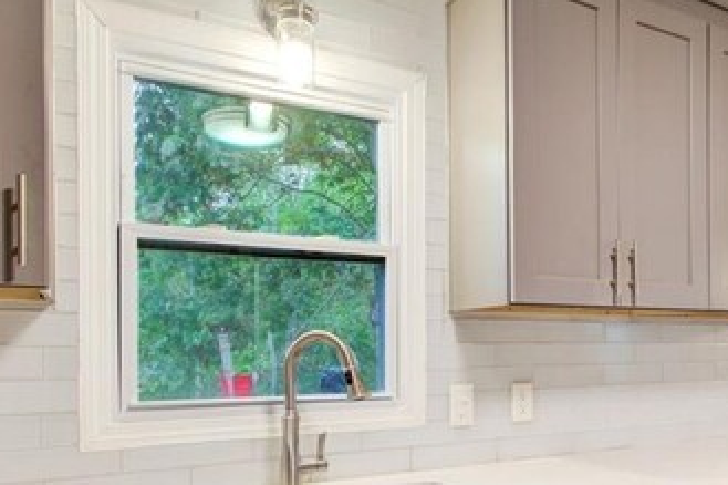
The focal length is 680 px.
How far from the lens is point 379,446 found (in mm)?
1920

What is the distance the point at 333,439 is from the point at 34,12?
3.90 feet

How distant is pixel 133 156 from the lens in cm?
182

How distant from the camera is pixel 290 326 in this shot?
6.31 ft

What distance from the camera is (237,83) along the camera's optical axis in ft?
6.32

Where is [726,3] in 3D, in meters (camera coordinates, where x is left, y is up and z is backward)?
(-1.20, 0.78, -2.24)

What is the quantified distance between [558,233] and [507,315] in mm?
351

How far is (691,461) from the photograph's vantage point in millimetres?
2001

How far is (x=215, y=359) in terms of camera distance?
1.83 metres

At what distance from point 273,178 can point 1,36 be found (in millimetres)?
773

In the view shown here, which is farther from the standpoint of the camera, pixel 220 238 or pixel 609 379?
pixel 609 379

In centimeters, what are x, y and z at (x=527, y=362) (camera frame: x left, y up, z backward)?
(-54, -39, -217)

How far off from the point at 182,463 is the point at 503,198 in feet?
3.53

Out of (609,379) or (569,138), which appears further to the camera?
(609,379)

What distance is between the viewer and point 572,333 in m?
2.26

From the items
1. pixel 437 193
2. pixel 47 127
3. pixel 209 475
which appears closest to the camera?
pixel 47 127

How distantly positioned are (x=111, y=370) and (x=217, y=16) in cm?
94

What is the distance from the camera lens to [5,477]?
61.3 inches

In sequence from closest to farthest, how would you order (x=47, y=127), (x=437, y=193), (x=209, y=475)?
(x=47, y=127) < (x=209, y=475) < (x=437, y=193)

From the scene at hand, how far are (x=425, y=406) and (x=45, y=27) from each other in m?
1.31

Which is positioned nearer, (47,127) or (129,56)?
(47,127)

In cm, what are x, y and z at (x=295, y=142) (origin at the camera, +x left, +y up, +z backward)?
(18, 27, -201)

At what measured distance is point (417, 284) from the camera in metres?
2.04
